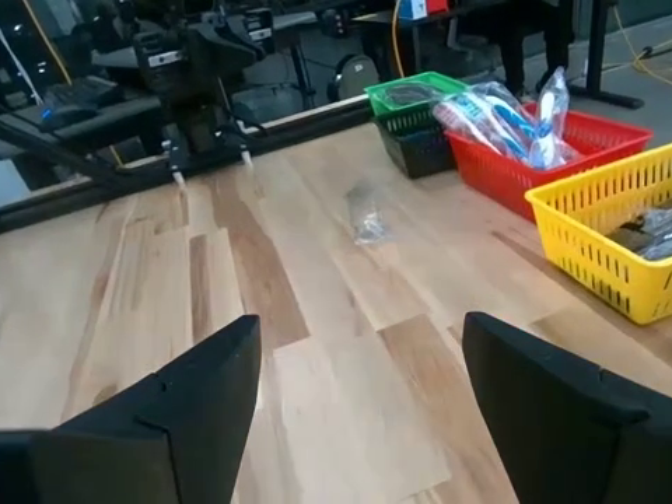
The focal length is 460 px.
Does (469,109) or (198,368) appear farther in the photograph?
(469,109)

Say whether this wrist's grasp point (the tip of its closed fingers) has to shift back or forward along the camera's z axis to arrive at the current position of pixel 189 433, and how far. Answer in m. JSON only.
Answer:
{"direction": "back", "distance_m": 0.047}

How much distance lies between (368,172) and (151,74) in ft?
0.895

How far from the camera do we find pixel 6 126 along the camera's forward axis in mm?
595

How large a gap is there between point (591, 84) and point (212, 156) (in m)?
3.235

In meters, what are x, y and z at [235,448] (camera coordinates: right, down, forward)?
(-0.019, 0.037, 0.085)

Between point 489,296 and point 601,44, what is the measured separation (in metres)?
3.433

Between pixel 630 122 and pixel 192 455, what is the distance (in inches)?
123.85

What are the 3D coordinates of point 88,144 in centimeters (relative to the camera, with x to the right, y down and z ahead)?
(-52.7, -22.8, 94.7)

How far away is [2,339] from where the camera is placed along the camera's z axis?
1.353 feet

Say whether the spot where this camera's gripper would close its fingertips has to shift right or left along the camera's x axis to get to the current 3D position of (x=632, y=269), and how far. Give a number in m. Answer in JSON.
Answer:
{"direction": "right", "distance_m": 0.159}

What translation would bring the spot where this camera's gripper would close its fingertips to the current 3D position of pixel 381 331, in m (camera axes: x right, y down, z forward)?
(0.024, 0.038, 0.214)

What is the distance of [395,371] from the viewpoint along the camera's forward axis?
28.9 cm

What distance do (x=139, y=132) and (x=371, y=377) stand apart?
913 mm

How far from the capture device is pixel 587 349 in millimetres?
274

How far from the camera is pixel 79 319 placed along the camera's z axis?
41.6 centimetres

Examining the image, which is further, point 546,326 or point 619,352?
point 546,326

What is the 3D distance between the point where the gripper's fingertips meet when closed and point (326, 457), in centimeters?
16.7

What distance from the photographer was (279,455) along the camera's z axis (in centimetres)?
25.3

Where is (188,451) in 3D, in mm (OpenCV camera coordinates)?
(-21, 28, 62)

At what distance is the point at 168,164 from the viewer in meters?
0.695

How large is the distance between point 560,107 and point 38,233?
2.227 feet

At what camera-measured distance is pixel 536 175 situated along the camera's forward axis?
1.201 ft

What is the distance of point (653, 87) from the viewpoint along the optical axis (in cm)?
296.0

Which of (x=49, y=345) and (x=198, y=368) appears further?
(x=49, y=345)

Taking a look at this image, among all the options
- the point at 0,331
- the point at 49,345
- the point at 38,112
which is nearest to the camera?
the point at 49,345

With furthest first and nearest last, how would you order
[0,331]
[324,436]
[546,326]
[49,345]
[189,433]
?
1. [0,331]
2. [49,345]
3. [546,326]
4. [324,436]
5. [189,433]
